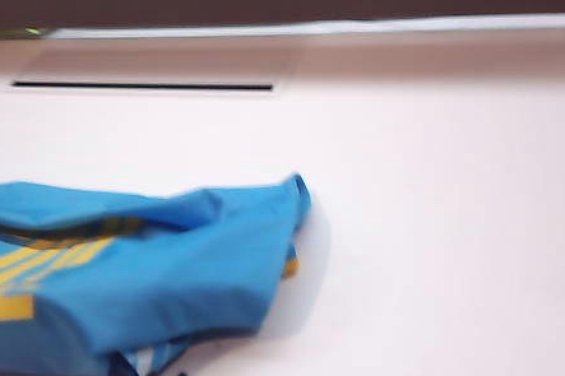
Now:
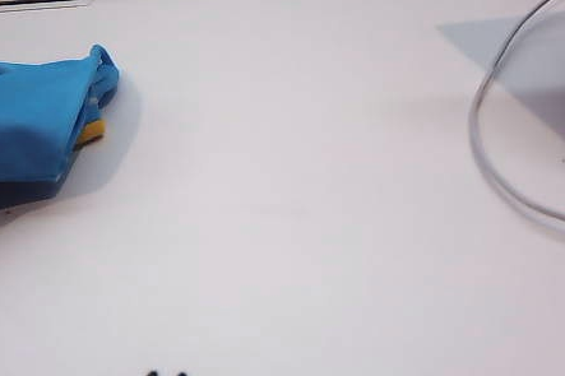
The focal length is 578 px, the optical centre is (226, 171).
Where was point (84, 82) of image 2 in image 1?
[287, 232]
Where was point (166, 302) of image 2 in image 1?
out of view
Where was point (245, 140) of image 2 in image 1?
[430, 303]
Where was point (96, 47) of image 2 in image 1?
[294, 178]
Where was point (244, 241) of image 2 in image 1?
out of view
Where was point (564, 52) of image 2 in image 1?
out of view
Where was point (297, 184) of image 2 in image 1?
[481, 370]
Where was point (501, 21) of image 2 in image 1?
out of view
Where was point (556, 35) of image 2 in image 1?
out of view
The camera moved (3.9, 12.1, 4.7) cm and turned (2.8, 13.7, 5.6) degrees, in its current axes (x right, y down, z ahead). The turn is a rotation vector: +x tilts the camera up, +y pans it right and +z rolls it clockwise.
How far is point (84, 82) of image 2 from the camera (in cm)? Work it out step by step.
Match in image 1: (287, 232)
Lens distortion: small
With the camera's turn undone = (287, 232) rotated by (-2.8, -13.7, -5.6) degrees = (155, 261)
Shift in y = 261 - 82 = 179 px
Pixels from centre = 261 - 171 = 90 px
Depth = (focal length * move down - pixels from centre * move ahead) / shift = (578 * 12.1 - 90 * 4.7) / 179 = (6993.8 - 423) / 179 = 6570.8 / 179 = 36.7 cm
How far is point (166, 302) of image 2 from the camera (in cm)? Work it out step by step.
Match in image 1: out of view, so can't triangulate
Depth ≈ 26.9 cm
